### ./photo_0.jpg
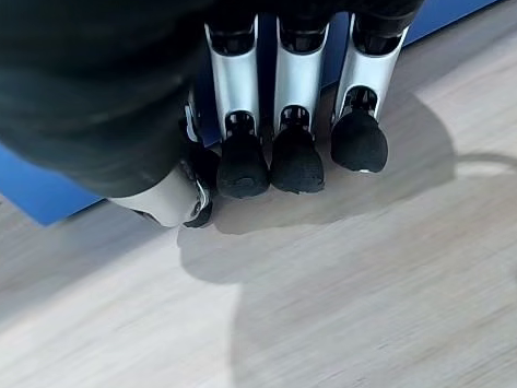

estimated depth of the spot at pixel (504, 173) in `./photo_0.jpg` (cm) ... 12.0
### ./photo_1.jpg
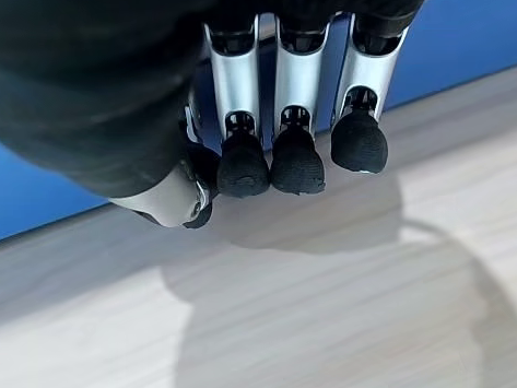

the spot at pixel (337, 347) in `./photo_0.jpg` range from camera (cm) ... 10.3
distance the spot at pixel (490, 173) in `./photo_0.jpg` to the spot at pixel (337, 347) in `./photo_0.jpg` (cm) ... 7.8
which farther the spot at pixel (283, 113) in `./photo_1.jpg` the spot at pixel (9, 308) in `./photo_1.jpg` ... spot at pixel (9, 308) in `./photo_1.jpg`
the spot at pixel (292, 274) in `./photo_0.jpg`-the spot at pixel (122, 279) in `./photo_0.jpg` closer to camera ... spot at pixel (292, 274) in `./photo_0.jpg`
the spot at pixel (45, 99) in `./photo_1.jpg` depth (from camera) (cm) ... 4.9
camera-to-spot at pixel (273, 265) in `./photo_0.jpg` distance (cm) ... 12.6
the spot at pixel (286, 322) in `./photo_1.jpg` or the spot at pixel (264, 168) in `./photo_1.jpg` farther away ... spot at pixel (286, 322) in `./photo_1.jpg`
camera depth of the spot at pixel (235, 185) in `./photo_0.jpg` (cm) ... 10.7
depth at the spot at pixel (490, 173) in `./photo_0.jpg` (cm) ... 12.2
